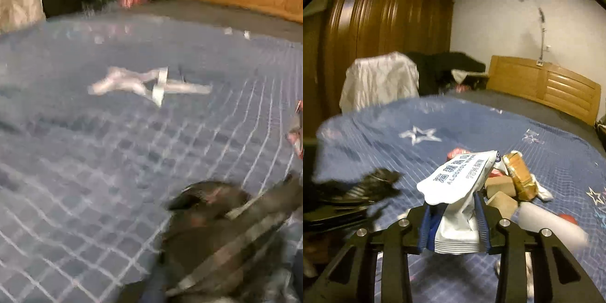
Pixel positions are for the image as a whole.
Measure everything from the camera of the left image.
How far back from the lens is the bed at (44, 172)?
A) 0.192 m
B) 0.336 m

A

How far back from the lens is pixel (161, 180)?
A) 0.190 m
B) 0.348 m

A

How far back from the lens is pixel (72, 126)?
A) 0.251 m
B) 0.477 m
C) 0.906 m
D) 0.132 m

A

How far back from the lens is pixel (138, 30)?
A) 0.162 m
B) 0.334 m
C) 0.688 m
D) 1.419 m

C

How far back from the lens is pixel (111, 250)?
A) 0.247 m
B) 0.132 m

B

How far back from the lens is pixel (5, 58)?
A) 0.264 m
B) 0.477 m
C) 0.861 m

B

